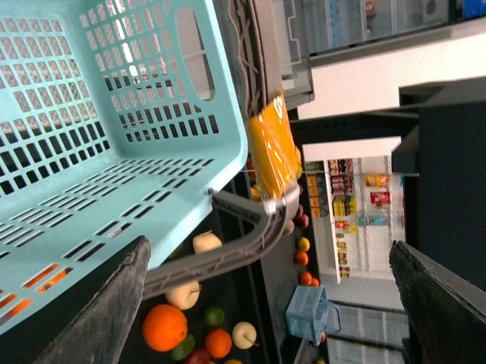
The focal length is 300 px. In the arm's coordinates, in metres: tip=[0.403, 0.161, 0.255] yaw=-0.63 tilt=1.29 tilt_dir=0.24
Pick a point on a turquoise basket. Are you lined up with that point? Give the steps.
Turquoise basket: at (92, 114)
Spot straight below the gripper: left of the image
Error right in the image: about 0.151 m
Error up in the image: about 0.194 m
Image right, in the arm's axes = (cos(yaw), sin(yaw)) = (cos(-0.63), sin(-0.63)) = (0.808, -0.589)
Image up, in the arm's axes = (-sin(yaw), cos(yaw)) = (0.589, 0.808)
Move = error right * image right + error up * image up = 0.151 * (0.808, -0.589) + 0.194 * (0.589, 0.808) = (0.236, 0.068) m
Goal = tip + move = (0.403, 0.161) + (0.236, 0.068) = (0.639, 0.229) m
Length of the move = sqrt(0.236^2 + 0.068^2) = 0.246 m
Lined up (within 0.02 m)? 0.246 >= 0.02, so no
